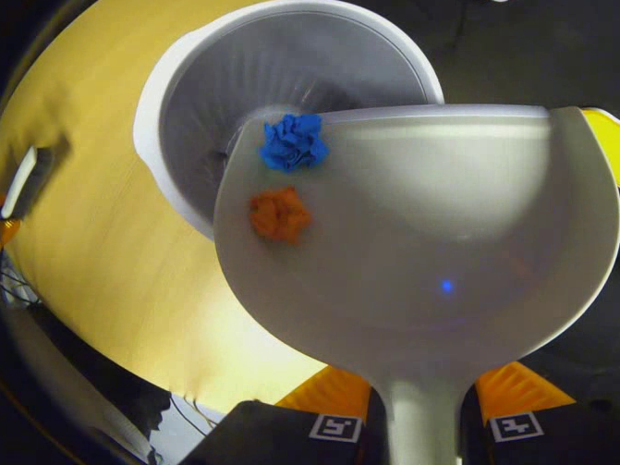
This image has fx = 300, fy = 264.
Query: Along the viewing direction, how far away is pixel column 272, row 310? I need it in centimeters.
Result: 13.2 cm
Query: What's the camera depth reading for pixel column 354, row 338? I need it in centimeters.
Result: 13.3 cm
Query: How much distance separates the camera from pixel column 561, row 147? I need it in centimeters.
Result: 11.7 cm
